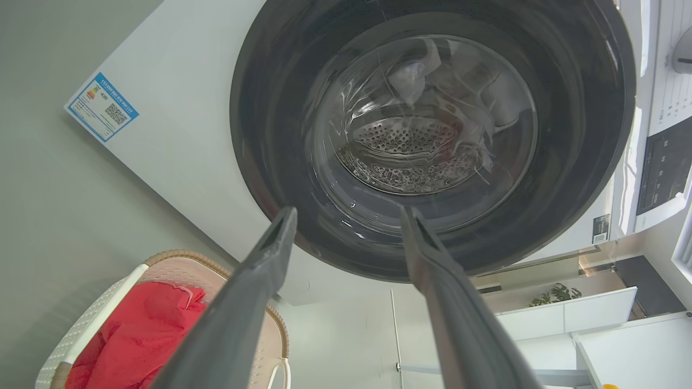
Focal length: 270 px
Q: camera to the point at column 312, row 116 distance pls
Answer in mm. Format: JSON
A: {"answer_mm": 346}
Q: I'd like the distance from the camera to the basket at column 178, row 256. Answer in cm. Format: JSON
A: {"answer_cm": 38.2}
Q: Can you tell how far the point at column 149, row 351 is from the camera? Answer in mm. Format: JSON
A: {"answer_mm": 351}
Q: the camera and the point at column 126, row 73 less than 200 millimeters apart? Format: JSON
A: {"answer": false}
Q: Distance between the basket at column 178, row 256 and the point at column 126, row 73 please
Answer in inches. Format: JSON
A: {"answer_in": 10.2}
